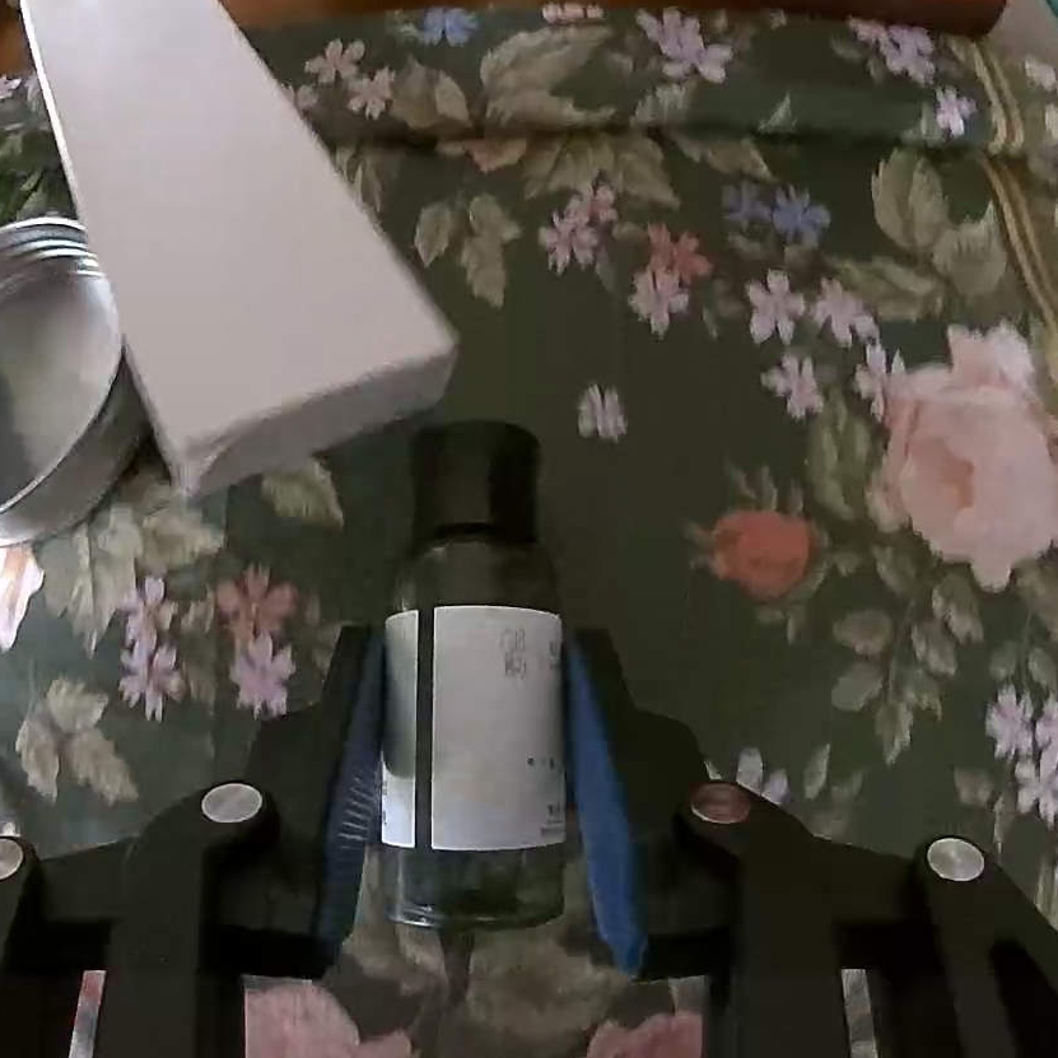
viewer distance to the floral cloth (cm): 14
